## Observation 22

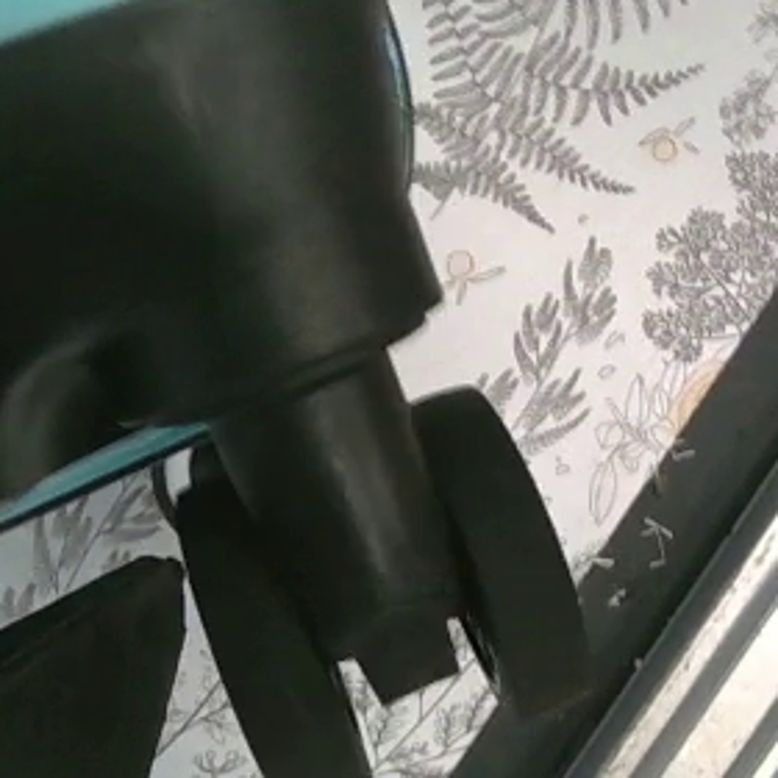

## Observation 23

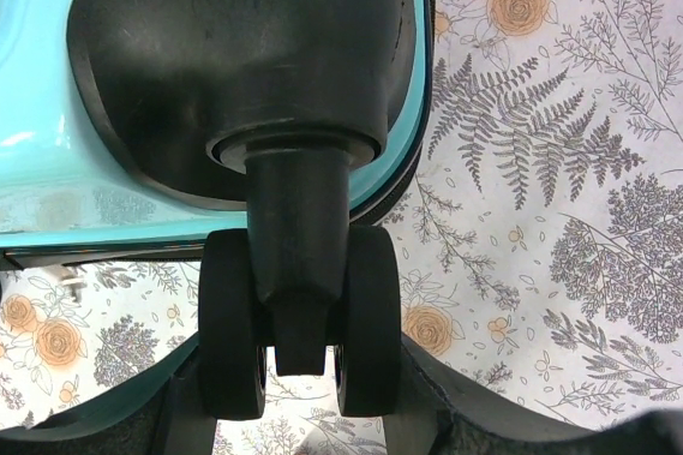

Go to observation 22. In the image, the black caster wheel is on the right.
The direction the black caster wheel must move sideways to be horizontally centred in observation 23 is right.
